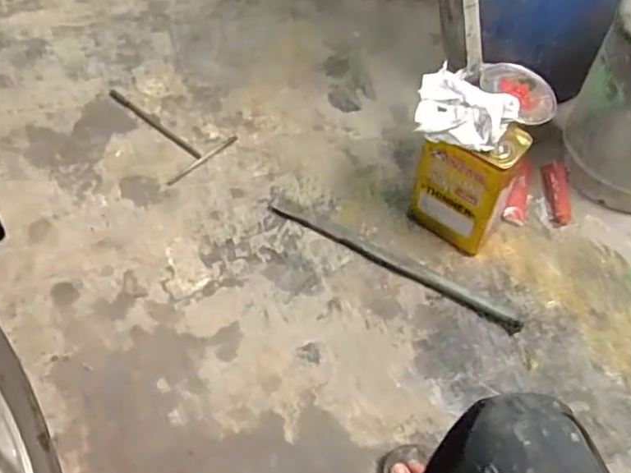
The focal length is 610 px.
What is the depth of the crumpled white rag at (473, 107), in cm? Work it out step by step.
Endpoints: (423, 76), (513, 122)
Actual size ≈ 18.3 cm
Size in the image = √((513 − 423)² + (122 − 76)²) = 101 px
Distance from the camera = focal length × actual size / size in the image = 610 × 18.3 / 101 = 110.5 cm
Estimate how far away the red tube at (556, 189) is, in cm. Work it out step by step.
Endpoints: (552, 161), (563, 226)
Actual size ≈ 15.1 cm
Size in the image = √((563 − 552)² + (226 − 161)²) = 66 px
Distance from the camera = focal length × actual size / size in the image = 610 × 15.1 / 66 = 139.6 cm
